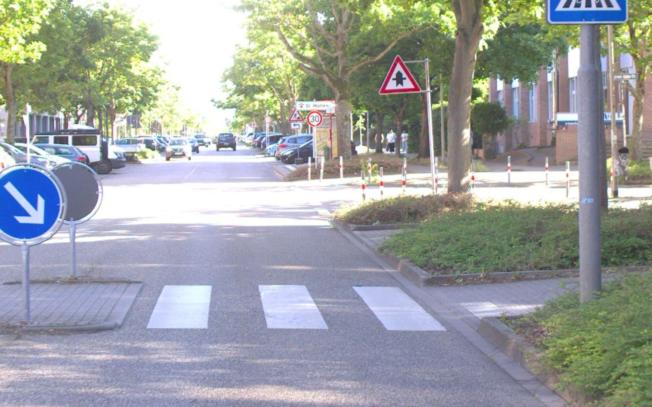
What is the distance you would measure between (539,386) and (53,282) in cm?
789

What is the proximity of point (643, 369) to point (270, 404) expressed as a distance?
2269 mm

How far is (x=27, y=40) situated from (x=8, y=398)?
4211 cm

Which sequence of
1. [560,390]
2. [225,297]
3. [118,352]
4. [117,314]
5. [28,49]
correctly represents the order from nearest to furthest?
[560,390]
[118,352]
[117,314]
[225,297]
[28,49]

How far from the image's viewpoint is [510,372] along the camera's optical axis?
1118 cm

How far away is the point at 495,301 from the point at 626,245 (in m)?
2.78

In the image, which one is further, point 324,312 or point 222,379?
point 324,312

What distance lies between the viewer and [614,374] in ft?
30.3

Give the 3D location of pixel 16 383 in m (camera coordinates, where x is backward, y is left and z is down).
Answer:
(-10.14, 1.96, 1.14)

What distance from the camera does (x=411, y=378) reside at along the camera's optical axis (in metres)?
10.8

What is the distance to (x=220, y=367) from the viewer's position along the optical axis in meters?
11.1

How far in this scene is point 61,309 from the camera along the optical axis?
1468cm

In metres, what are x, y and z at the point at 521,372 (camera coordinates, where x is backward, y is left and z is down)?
(-11.24, -1.37, 1.18)

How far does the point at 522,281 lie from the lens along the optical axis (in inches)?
683

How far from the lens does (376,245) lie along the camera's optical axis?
24.2 m

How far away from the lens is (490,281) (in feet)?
57.1

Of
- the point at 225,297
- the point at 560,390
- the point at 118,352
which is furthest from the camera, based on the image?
the point at 225,297

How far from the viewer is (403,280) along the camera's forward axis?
18249mm

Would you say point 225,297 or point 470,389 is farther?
point 225,297

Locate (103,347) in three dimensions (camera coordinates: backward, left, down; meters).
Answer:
(-12.09, 1.68, 1.08)

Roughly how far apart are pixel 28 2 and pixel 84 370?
38.4 m

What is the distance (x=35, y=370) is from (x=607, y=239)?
29.2ft

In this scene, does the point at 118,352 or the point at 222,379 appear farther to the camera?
the point at 118,352
